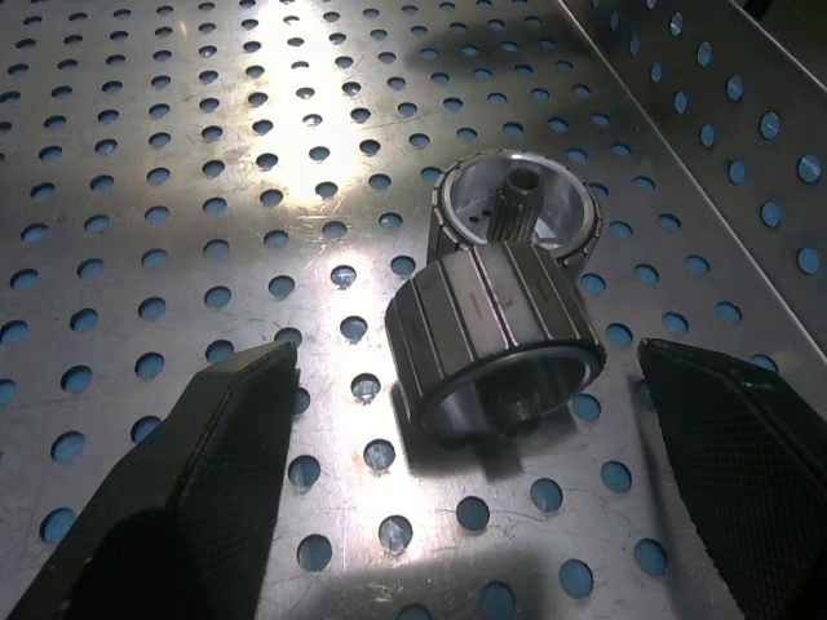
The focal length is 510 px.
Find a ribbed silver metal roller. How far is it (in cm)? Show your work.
Pixel: (495, 345)
Edge pixels: (401, 385), (577, 299)
Size in pixels = sqrt((577 - 401)**2 + (385 - 299)**2) = 196 px
Real size ~ 3.6 cm
Distance = focal length * real size / size in pixels = 510 * 3.6 / 196 = 9.4 cm
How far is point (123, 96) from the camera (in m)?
0.171
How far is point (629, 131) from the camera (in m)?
0.168
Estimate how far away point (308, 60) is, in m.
0.183
